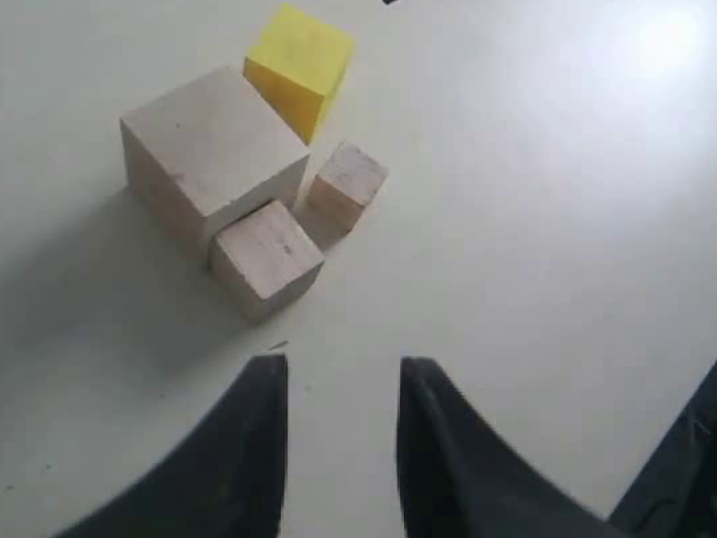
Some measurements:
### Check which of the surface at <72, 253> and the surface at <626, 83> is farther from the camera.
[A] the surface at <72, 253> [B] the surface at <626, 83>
[B]

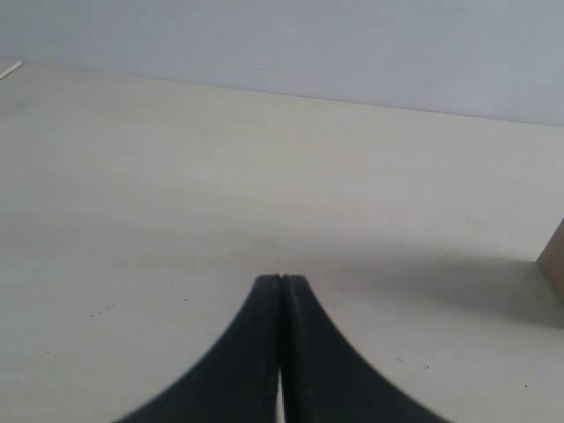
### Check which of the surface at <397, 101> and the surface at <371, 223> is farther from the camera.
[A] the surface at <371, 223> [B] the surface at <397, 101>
[B]

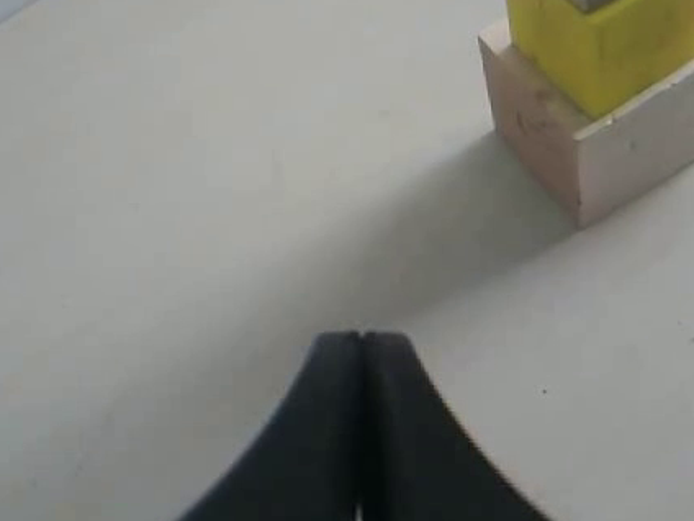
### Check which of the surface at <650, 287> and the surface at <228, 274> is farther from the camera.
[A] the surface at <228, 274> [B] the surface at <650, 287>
[A]

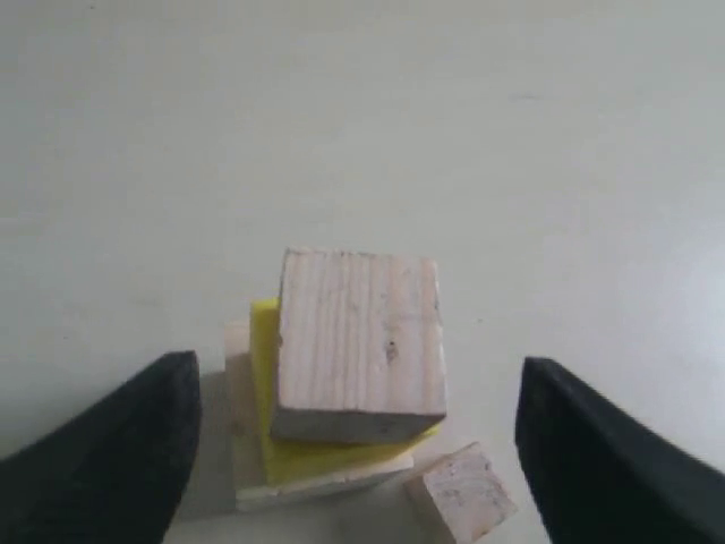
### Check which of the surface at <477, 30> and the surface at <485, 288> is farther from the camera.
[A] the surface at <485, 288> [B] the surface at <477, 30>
[B]

